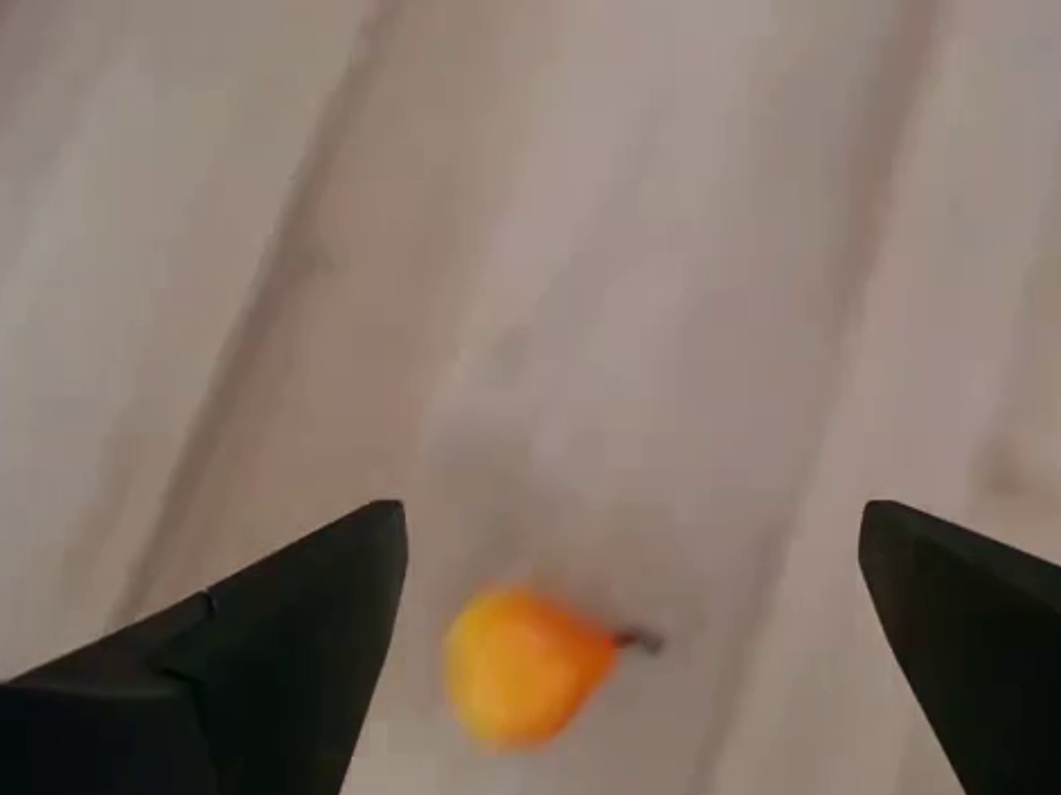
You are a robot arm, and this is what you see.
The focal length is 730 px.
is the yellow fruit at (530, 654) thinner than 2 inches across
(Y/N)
Y
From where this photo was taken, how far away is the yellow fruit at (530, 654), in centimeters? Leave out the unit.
14.1
